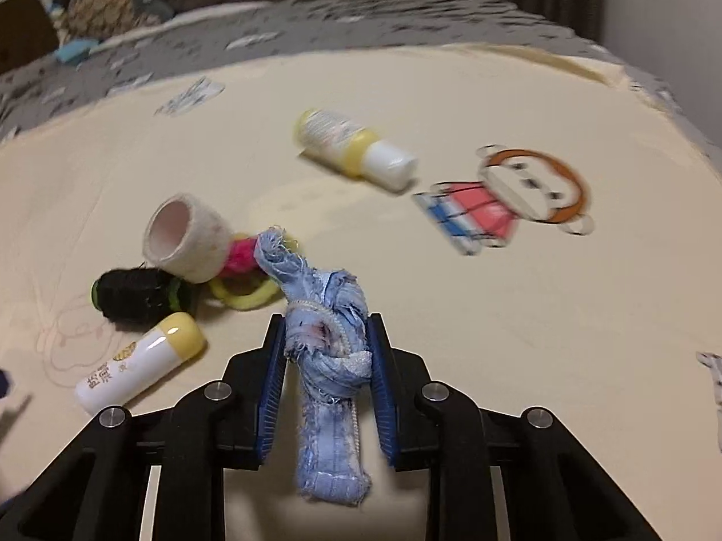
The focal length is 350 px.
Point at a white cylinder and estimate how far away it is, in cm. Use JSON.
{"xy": [175, 340], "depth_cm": 13.4}
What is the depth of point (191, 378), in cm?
13.5
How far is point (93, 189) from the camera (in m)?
0.262
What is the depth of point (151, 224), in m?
0.143
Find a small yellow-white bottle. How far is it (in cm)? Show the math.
Pixel: (350, 147)
Edges: (343, 173), (365, 128)
Size in the image = √((365 − 343)² + (173 − 128)²) = 50 px
Physical size ≈ 3.1 cm
Depth = focal length × physical size / size in the image = 350 × 3.1 / 50 = 21.7 cm
